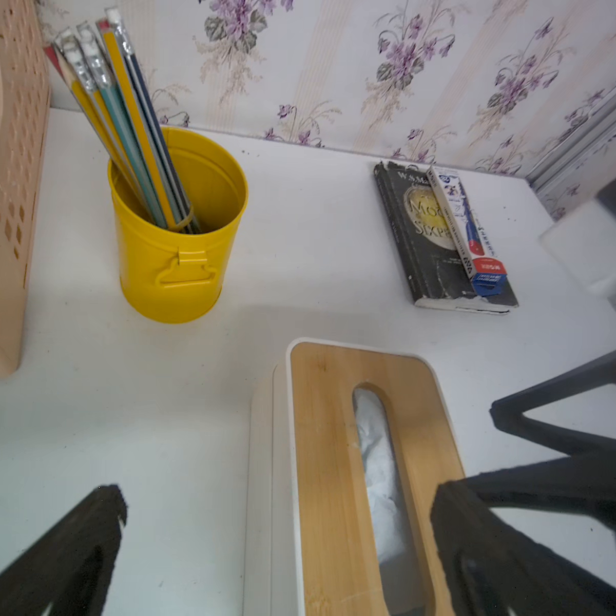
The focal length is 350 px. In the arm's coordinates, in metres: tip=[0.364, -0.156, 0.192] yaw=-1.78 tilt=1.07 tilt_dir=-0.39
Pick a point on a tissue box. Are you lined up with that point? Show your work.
Tissue box: at (321, 425)
Going straight down, the gripper lands at: (198, 524)
Offset right in the image ≈ 0.056 m
Offset up in the image ≈ 0.046 m
Image right, in the arm's axes = (cos(yaw), sin(yaw)) = (cos(-1.78), sin(-1.78)) = (-0.208, -0.978)
Image up, in the arm's axes = (-sin(yaw), cos(yaw)) = (0.978, -0.208)
Move = offset right × image right + offset up × image up = 0.056 × (-0.208, -0.978) + 0.046 × (0.978, -0.208) = (0.033, -0.064) m
Goal = tip + move = (0.364, -0.156) + (0.033, -0.064) = (0.397, -0.220) m
Distance to move = √(0.033² + (-0.064)²) = 0.072 m
Lined up (within 0.02 m)? 0.072 ≥ 0.02, so no
